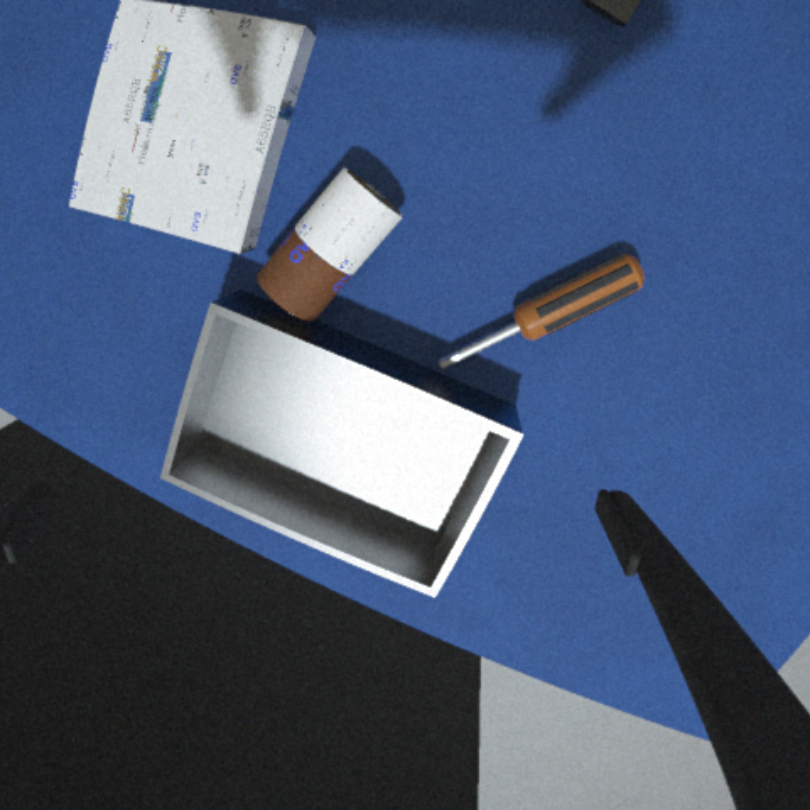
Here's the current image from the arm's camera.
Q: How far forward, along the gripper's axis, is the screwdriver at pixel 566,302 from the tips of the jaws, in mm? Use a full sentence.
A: The forward distance from the fingertips along the tool axis to the screwdriver at pixel 566,302 is 161 mm.
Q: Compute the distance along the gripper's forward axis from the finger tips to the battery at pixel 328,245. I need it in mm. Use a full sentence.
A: The axial distance from the jaws to the battery at pixel 328,245 is 163 mm.
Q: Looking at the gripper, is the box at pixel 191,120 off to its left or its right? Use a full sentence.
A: The box at pixel 191,120 is positioned to the gripper's left.
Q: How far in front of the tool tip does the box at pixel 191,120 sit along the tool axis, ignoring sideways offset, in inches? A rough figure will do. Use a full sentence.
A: The remaining forward travel before the fingers are even with the box at pixel 191,120 is 7 in.
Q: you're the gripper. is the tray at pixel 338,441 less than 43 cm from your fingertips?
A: Yes
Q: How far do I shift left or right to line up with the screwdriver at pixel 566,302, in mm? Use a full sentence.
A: The lateral offset of the screwdriver at pixel 566,302 from the gripper fingertips is 92 mm to the right.
